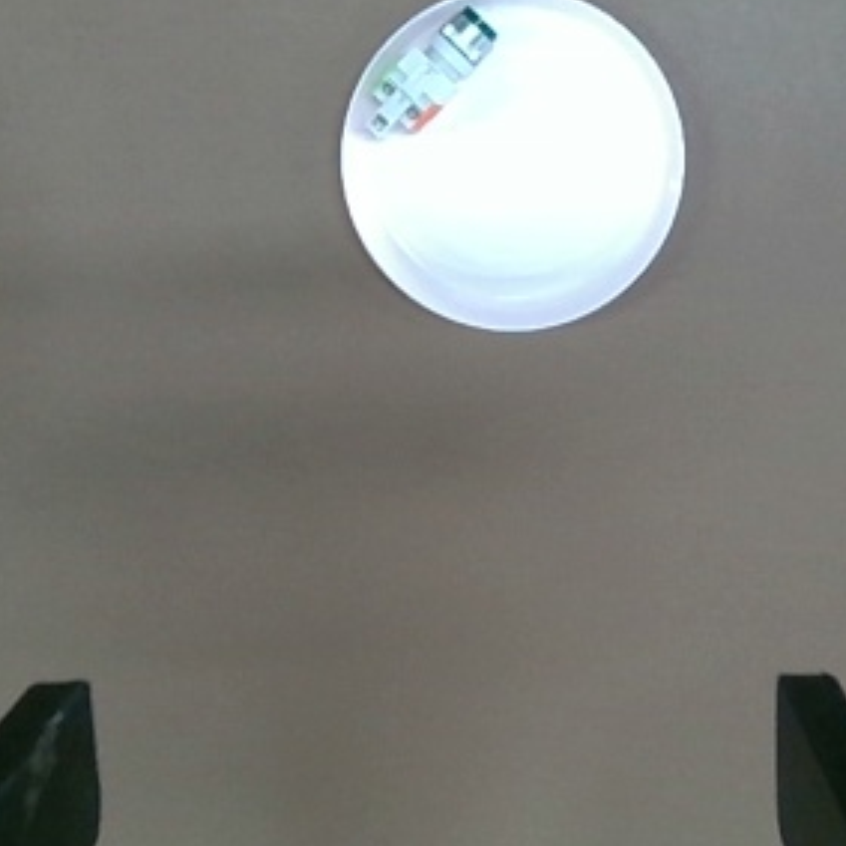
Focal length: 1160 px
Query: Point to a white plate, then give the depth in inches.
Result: [566, 231], 25.2 in
